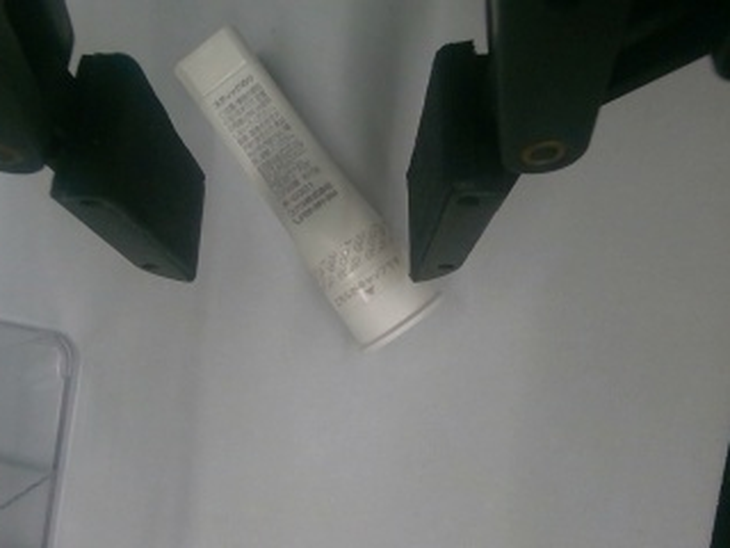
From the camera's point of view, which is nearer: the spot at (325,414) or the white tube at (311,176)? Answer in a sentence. The white tube at (311,176) sits closer.
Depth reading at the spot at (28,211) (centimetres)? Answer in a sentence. It's roughly 15.2 cm from the lens.
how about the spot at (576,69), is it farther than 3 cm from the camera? yes
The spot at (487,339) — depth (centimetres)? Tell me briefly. Roughly 14.3 cm.
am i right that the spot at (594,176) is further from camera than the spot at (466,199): yes
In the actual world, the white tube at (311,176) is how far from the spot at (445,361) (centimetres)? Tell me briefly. ~6.5 cm
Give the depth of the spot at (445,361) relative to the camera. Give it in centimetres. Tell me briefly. Looks like 14.4 cm.
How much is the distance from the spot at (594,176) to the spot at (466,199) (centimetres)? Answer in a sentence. That's roughly 8.4 cm.
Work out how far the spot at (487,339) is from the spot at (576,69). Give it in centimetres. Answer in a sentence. That's roughly 10.0 cm.
